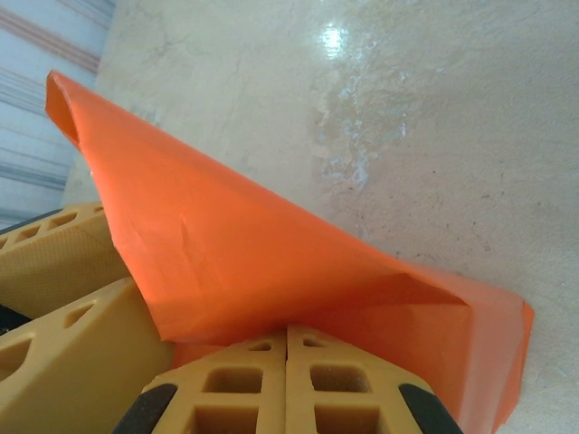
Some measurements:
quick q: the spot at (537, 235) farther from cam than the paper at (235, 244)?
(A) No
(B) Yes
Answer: B
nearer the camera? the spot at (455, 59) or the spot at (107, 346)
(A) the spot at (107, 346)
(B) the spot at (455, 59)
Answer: A
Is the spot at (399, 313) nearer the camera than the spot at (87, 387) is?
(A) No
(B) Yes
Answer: A
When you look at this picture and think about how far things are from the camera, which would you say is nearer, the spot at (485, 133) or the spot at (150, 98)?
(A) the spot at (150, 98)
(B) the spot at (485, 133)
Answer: B
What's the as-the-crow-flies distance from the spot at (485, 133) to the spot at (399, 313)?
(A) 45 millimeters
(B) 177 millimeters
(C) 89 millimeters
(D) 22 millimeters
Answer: B
